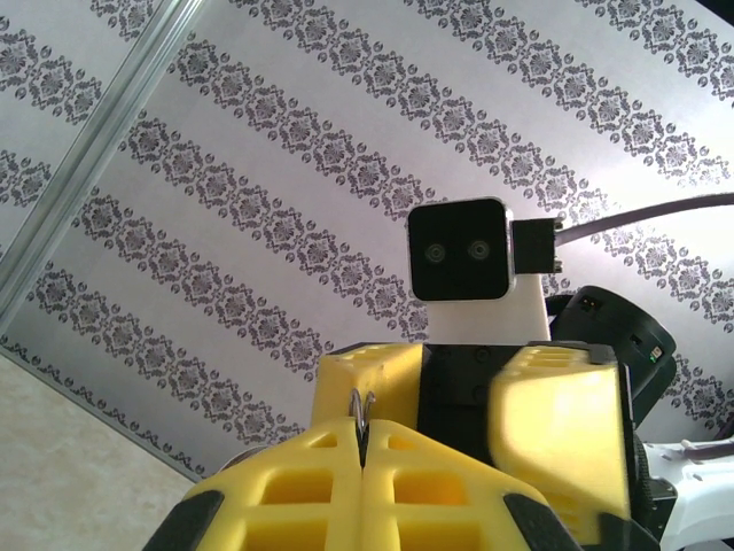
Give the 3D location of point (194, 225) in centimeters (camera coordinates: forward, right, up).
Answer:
(66.6, -24.4, 7.9)

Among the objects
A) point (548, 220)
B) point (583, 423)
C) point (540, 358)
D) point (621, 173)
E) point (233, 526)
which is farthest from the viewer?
point (621, 173)

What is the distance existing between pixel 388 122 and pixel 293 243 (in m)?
0.224

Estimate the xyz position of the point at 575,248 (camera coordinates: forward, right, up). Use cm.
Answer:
(65.7, 31.6, 4.5)

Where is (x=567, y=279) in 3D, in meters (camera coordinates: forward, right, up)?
(0.660, 0.305, 0.000)

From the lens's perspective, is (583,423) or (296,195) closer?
(583,423)

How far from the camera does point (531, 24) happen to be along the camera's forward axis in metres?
0.641

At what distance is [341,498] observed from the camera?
0.207 feet

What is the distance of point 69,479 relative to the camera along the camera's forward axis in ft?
1.554

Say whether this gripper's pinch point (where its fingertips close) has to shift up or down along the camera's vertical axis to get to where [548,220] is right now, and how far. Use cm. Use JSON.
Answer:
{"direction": "up", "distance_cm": 5.7}

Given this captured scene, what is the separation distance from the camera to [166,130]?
2.164 feet

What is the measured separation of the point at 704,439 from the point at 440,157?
1.889ft

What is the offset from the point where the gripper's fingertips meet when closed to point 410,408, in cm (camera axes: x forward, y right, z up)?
(5.9, 1.6, -0.9)

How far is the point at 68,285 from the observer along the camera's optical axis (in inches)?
26.51

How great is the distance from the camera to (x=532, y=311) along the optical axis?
183 mm

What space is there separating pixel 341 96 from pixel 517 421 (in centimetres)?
63.4

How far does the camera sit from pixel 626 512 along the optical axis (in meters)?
0.099

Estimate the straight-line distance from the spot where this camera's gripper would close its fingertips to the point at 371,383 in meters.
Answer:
0.025

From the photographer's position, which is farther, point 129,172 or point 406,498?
point 129,172

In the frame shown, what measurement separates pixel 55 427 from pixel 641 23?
942mm

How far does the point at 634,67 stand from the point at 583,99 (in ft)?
0.282

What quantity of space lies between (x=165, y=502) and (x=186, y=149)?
1.551ft

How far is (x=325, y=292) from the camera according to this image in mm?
666

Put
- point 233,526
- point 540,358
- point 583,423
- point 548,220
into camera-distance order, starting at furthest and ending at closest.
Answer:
point 548,220, point 540,358, point 583,423, point 233,526

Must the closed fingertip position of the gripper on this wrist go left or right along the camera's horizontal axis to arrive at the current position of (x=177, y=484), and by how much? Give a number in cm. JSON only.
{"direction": "left", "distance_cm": 23.1}

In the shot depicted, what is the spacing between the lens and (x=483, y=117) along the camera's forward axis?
64.9cm

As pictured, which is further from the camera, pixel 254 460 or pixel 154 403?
pixel 154 403
